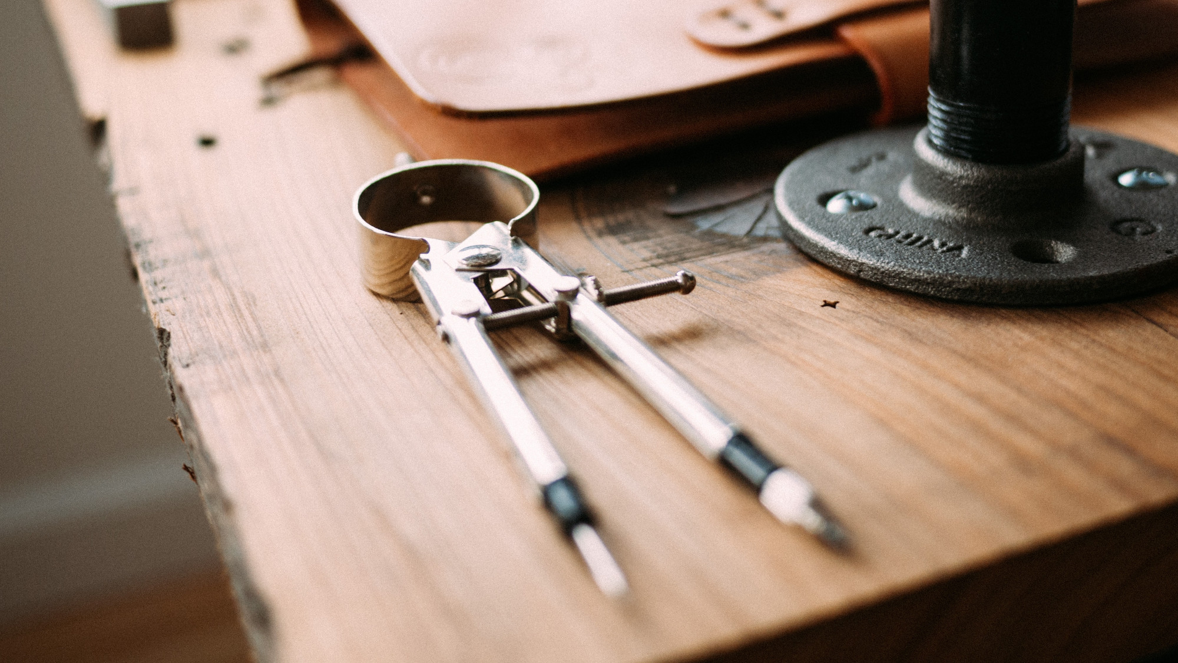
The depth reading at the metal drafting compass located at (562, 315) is 23.9cm.
